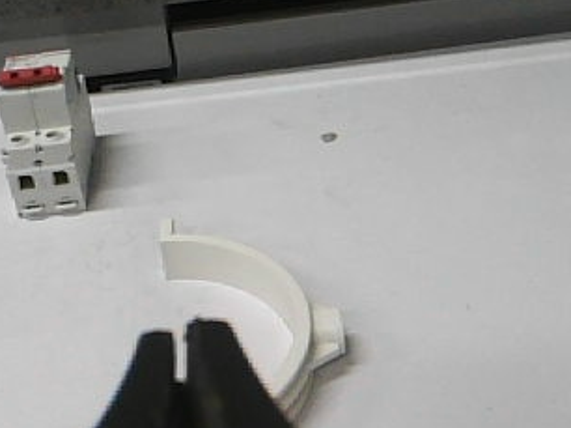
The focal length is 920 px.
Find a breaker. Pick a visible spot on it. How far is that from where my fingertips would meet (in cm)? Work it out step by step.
Where the fingertips would meet: pixel (200, 399), depth ≈ 11.7 cm
Breaker: pixel (43, 103), depth ≈ 45.5 cm
Forward = object depth − fingertip depth = 45.5 − 11.7 = 33.8 cm
Right of the fingertips ≈ -6.9 cm
Down from the fingertips ≈ -5.3 cm
Total distance = √(forward² + right² + down²) = √(33.8² + (-6.9)² + (-5.3)²) = 34.9 cm
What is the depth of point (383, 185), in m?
0.455
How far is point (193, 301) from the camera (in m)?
0.399
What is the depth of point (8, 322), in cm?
40.2
